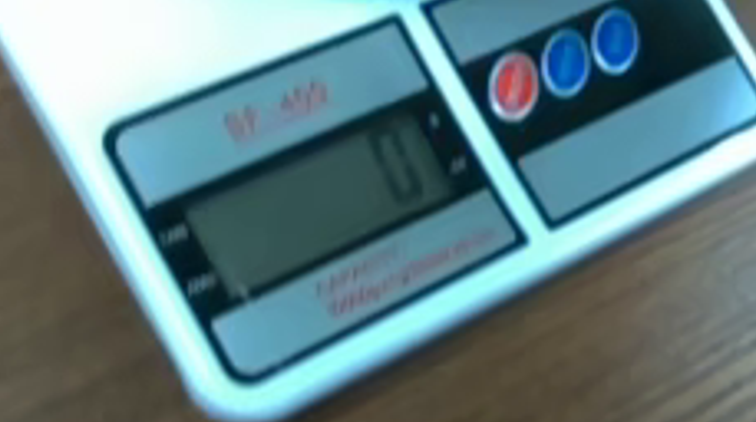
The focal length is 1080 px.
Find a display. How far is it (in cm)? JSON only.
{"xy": [364, 179], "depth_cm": 21.4}
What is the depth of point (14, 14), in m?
0.203
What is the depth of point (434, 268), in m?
0.213
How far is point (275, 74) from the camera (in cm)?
21.2
